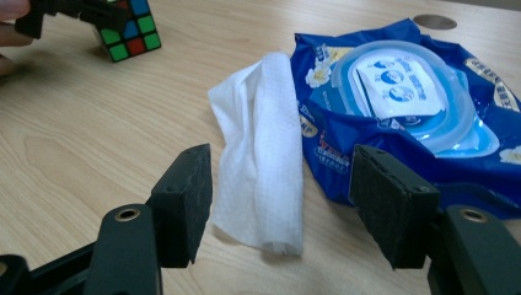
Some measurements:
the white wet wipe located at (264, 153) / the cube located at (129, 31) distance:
0.213 m
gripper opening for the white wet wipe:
0.050 m
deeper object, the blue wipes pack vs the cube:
the cube
